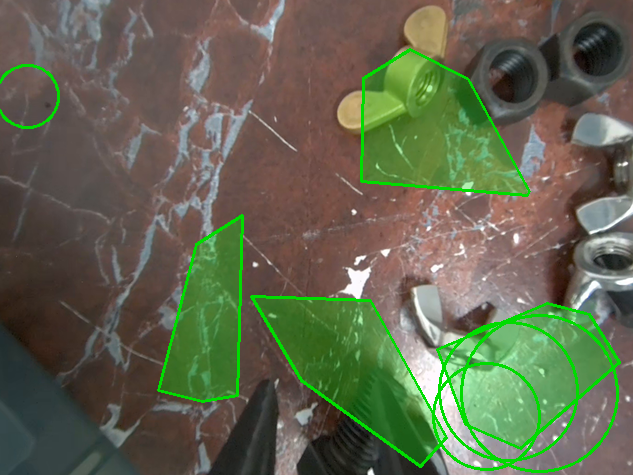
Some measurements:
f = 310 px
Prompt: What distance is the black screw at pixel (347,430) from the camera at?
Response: Roughly 4 inches.

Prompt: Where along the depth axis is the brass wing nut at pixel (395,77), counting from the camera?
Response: Roughly 4 inches.

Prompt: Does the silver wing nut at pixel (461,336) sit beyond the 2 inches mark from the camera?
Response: Yes.

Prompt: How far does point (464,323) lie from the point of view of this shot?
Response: Roughly 4 inches.

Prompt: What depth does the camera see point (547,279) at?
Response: Roughly 4 inches.

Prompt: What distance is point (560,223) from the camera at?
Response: Roughly 4 inches.

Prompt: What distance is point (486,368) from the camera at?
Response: Roughly 4 inches.

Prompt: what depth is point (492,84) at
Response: Roughly 4 inches.

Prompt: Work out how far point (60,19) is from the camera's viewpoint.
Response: Roughly 4 inches.

